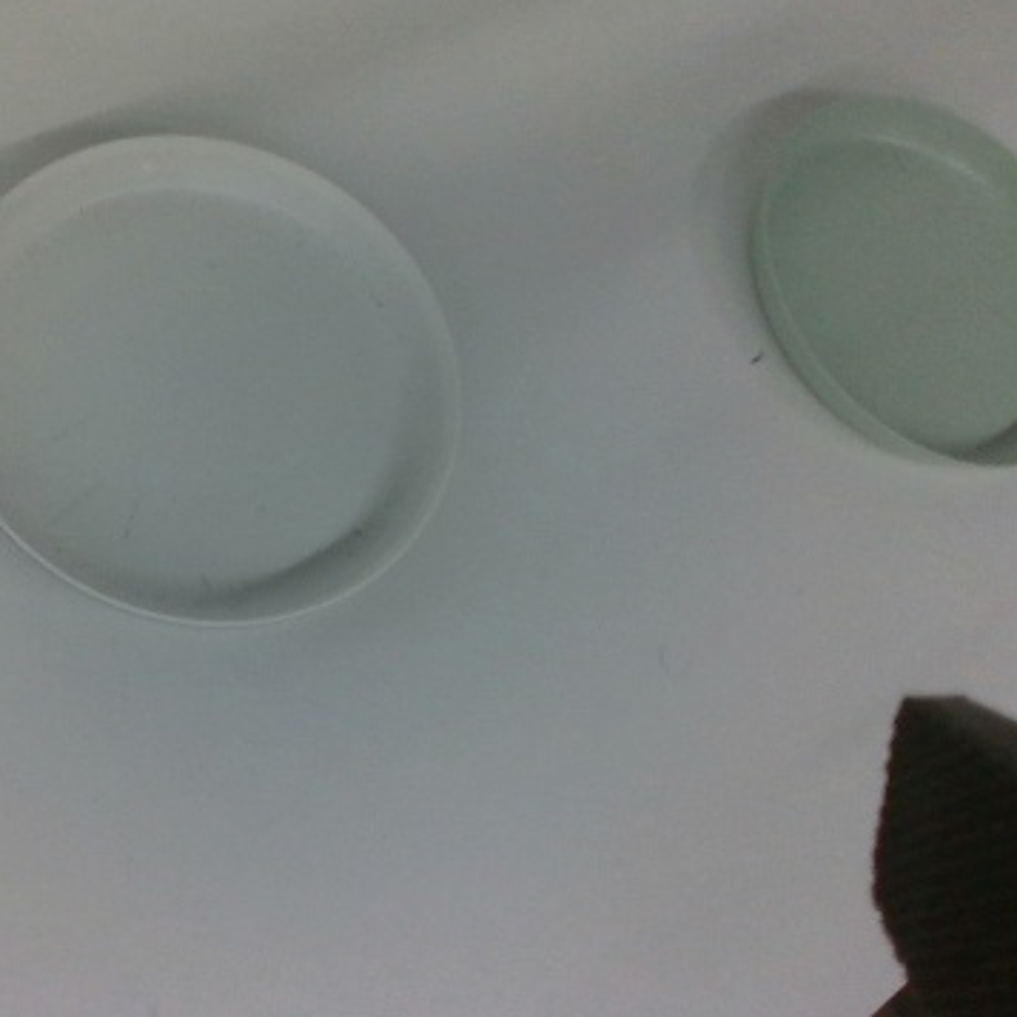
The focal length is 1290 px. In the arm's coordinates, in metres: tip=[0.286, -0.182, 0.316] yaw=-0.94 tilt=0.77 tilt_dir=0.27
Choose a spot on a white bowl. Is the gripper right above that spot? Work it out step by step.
White bowl: pixel (195, 380)
Where the gripper would land: (34, 928)
Gap right in the picture ~ 0.052 m
Gap up in the picture ~ 0.190 m
Picture right, in the arm's axes = (cos(yaw), sin(yaw)) = (cos(-0.94), sin(-0.94)) = (0.590, -0.808)
Picture up, in the arm's axes = (-sin(yaw), cos(yaw)) = (0.808, 0.590)
Move = gap right * picture right + gap up * picture up = 0.052 * (0.590, -0.808) + 0.190 * (0.808, 0.590) = (0.184, 0.070) m
Target = tip + move = (0.286, -0.182) + (0.184, 0.070) = (0.470, -0.112) m
Distance to move = sqrt(0.184**2 + 0.070**2) = 0.197 m
Lined up (within 0.02 m)? 0.197 >= 0.02, so no
